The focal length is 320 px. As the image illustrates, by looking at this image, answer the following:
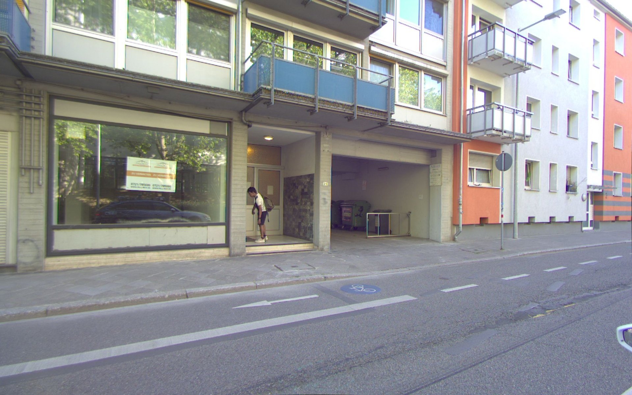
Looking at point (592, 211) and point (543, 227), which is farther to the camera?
point (592, 211)

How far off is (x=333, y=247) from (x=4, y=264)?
7.30 metres

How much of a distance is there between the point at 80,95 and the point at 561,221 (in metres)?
20.6

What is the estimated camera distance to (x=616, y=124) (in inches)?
785

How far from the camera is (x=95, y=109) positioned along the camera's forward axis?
679cm

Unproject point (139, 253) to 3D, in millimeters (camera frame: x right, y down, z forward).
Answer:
(-3982, 1147, 7209)

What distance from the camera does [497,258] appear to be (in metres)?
9.29

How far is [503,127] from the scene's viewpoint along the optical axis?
1195cm

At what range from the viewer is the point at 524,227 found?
1517 cm

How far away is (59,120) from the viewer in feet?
22.3

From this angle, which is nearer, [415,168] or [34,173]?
[34,173]

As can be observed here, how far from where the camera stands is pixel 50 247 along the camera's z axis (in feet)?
21.1

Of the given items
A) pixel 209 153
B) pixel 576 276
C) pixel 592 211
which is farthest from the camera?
pixel 592 211

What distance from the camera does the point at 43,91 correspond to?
6330mm

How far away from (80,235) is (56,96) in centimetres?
272

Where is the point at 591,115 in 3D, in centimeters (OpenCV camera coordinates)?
(1538, -458, 1825)

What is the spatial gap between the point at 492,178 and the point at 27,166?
49.5ft

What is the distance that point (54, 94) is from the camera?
255 inches

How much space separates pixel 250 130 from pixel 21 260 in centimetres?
580

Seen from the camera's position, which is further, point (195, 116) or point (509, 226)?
point (509, 226)

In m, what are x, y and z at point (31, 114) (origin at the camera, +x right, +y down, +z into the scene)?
(-5.44, -1.56, 6.16)

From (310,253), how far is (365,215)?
7354 mm

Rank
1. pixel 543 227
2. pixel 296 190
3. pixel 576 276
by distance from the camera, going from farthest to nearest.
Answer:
pixel 543 227 → pixel 296 190 → pixel 576 276
